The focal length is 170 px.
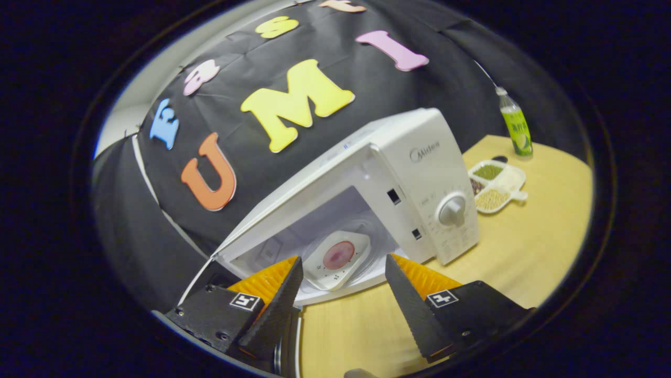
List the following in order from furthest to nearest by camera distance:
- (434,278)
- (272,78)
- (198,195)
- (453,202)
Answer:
(198,195) > (272,78) > (453,202) > (434,278)

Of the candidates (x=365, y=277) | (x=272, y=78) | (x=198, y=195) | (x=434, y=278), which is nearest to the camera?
(x=434, y=278)

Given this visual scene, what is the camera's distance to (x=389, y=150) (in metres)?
0.14

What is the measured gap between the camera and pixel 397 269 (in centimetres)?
10.9

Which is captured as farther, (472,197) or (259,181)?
(259,181)

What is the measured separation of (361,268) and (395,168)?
22.9 centimetres

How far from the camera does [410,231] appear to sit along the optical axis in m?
0.21

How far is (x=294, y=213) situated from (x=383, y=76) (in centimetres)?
59.6

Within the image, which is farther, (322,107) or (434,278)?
(322,107)

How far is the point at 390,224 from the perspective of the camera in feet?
0.67

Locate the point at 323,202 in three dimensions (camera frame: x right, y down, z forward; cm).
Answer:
(-1.7, 1.2, 18.6)

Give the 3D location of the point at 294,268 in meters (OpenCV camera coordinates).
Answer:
(-0.035, 0.068, 0.118)

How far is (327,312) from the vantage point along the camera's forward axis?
0.27m

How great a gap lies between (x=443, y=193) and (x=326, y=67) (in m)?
0.62

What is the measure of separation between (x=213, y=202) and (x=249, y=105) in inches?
19.45

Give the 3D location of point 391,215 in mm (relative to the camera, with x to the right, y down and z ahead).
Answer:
(65, 31, 196)

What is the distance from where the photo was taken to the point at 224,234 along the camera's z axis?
65.1 centimetres

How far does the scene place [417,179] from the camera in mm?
149

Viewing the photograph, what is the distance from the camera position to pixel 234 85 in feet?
1.53

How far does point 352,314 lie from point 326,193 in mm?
266

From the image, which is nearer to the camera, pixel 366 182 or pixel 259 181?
pixel 366 182

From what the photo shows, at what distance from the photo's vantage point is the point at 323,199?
18.5cm
